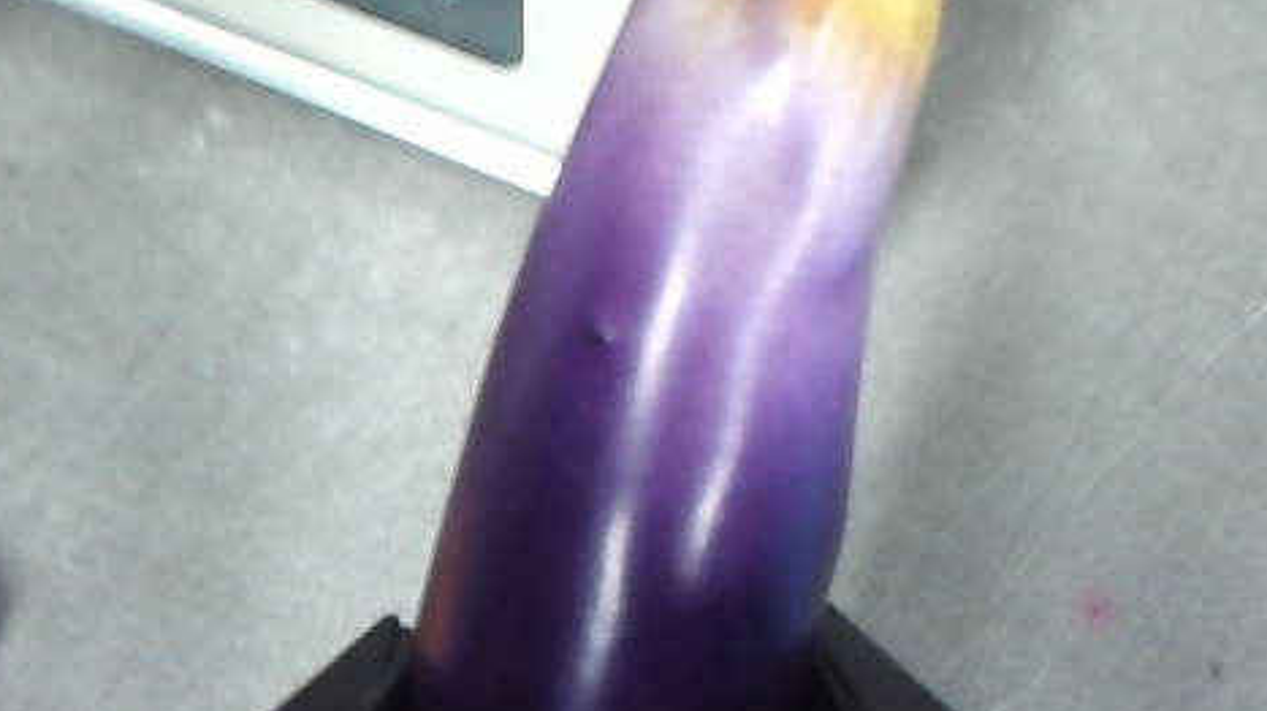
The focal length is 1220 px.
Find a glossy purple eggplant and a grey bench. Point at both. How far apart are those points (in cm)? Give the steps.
Glossy purple eggplant: pixel (657, 525), depth ≈ 8.8 cm
Grey bench: pixel (109, 251), depth ≈ 40.3 cm
Offset in the image plane ≈ 17.0 cm
Depth offset = 40.3 - 8.8 = 31.5 cm
Straight-line distance = sqrt(offset in the image plane^2 + depth offset^2) = sqrt(17.0^2 + 31.5^2) = 35.8 cm
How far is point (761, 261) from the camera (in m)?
0.090
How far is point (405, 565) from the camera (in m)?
0.367
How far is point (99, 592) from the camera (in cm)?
35.9
